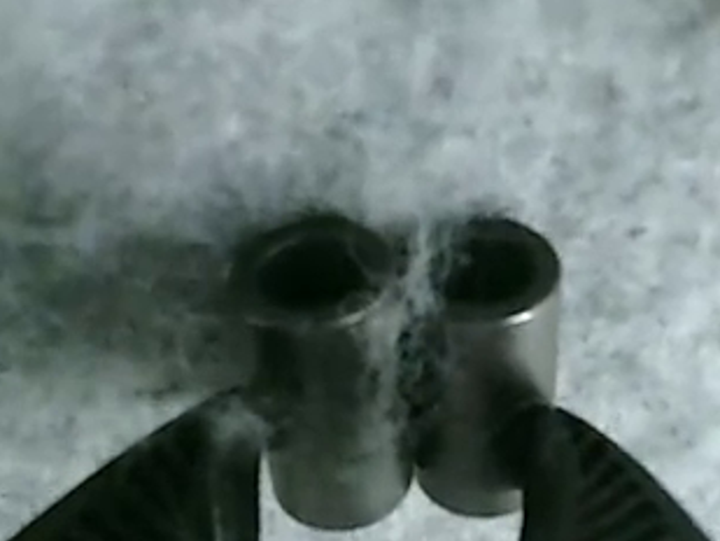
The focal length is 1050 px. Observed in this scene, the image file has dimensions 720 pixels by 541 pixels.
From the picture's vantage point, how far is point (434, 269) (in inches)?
4.12

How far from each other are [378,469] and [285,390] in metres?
0.016

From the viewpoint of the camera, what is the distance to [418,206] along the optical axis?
103 mm

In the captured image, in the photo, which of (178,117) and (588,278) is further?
(588,278)

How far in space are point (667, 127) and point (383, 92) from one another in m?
0.029

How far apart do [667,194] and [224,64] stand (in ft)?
0.159

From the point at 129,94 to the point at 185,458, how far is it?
1.57 inches

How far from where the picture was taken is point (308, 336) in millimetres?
98

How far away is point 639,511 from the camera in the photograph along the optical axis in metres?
0.105

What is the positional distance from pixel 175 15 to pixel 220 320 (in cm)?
3.5

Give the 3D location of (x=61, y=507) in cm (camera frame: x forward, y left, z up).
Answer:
(10.1, 2.8, -2.2)

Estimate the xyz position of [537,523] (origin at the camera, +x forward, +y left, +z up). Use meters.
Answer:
(0.108, -0.018, -0.025)

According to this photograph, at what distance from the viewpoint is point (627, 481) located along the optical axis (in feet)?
0.356

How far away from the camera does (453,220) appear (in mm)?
104

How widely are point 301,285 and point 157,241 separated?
0.049 feet

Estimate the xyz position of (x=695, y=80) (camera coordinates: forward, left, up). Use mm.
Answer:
(99, -32, 18)

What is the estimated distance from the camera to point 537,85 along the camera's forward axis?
9.7 centimetres

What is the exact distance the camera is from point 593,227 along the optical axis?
11.1 cm

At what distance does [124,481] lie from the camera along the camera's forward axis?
4.14 inches
